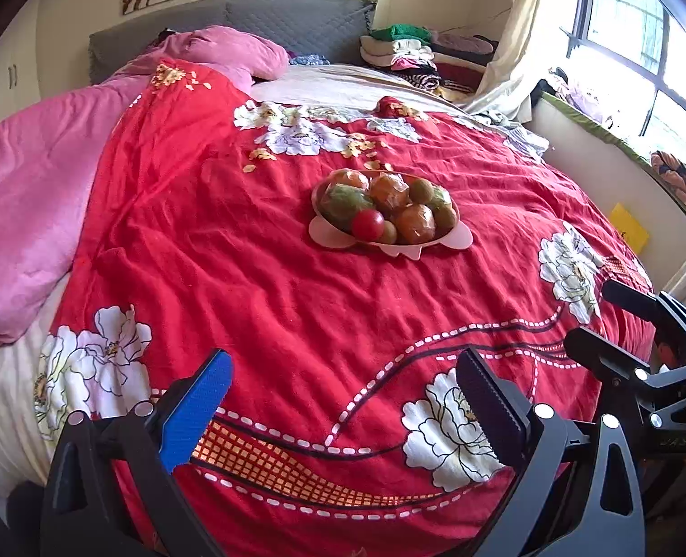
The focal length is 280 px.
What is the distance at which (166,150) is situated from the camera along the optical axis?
0.942ft

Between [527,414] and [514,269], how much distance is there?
0.218 m

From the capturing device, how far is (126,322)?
163mm

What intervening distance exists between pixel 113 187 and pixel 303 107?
429mm

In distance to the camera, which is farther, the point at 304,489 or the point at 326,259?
the point at 326,259

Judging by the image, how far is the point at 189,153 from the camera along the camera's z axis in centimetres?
32.6

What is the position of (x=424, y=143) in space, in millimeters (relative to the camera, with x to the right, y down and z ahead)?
(148, -246, 450)

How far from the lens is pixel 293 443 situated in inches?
5.35

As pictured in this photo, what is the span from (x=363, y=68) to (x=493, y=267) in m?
1.749

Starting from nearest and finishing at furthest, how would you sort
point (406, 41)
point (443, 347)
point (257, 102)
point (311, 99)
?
point (443, 347) < point (257, 102) < point (311, 99) < point (406, 41)

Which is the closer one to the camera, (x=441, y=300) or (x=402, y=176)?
(x=441, y=300)

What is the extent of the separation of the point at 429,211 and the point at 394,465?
0.215 metres

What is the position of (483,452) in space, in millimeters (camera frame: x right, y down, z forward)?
(93, 116, 140)

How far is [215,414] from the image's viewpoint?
137mm

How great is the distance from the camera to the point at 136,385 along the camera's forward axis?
136 millimetres

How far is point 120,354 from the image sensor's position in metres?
0.148

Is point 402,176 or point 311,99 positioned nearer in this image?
point 402,176

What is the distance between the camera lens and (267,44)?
0.726m

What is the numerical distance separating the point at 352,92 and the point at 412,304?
0.842 m

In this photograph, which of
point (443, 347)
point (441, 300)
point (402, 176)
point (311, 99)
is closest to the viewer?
point (443, 347)

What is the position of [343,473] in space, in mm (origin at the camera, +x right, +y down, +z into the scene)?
(0, 110, 129)

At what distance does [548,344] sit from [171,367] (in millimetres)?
298

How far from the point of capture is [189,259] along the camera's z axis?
0.213 metres
